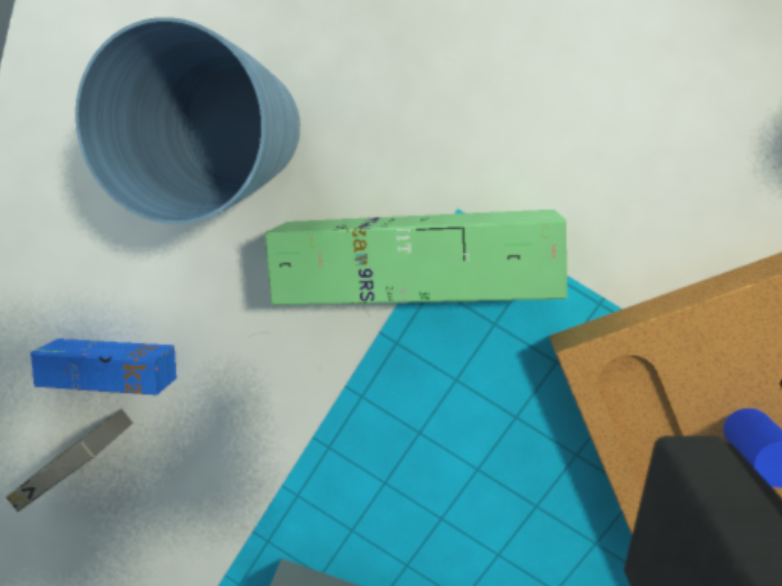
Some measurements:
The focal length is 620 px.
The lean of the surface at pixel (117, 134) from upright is 5°.
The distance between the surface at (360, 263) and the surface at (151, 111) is 0.104 meters.
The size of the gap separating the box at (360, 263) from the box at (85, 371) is 0.067 meters.
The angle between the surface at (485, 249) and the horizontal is 0°.
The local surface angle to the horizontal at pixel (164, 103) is 83°.
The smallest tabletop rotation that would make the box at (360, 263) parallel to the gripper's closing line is 4°.
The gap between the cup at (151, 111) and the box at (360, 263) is 0.016 meters.
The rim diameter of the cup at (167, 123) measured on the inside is 0.064 meters.
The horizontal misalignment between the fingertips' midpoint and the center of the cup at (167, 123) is 0.091 meters.
